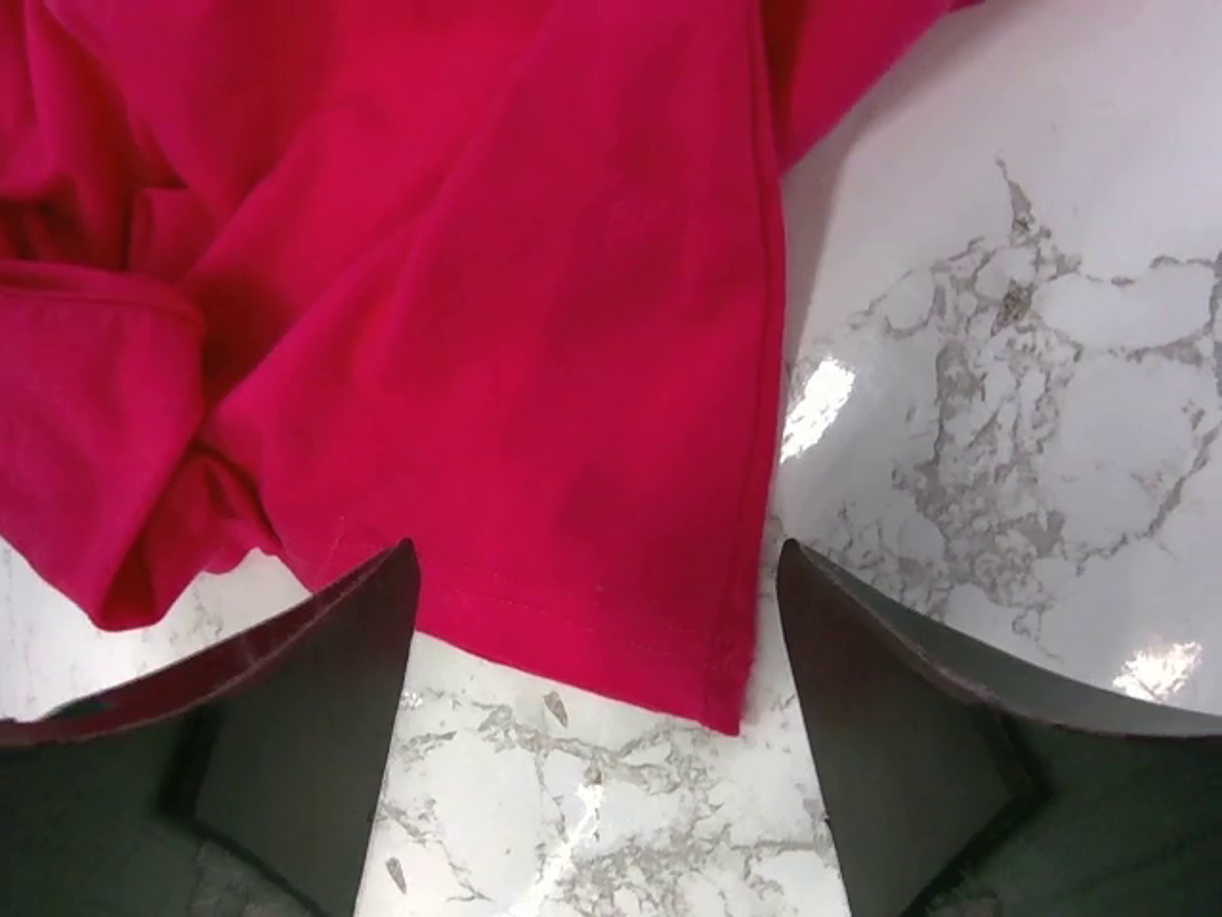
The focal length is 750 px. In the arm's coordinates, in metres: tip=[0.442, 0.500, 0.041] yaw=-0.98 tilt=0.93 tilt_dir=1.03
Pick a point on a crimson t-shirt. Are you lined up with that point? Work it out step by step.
Crimson t-shirt: at (478, 325)
Spot straight below the gripper: (641, 549)
Offset right in the picture ≈ -0.034 m
Offset up in the picture ≈ 0.050 m
Picture right, in the arm's axes = (cos(yaw), sin(yaw)) = (cos(-0.98), sin(-0.98)) = (0.557, -0.830)
Picture up, in the arm's axes = (-sin(yaw), cos(yaw)) = (0.830, 0.557)
Move = offset right · picture right + offset up · picture up = -0.034 · (0.557, -0.830) + 0.050 · (0.830, 0.557) = (0.023, 0.056) m
New position = tip + move = (0.442, 0.500) + (0.023, 0.056) = (0.465, 0.556) m
Length of the move = √(0.023² + 0.056²) = 0.061 m
Lined up (within 0.02 m)? 0.061 ≥ 0.02, so no
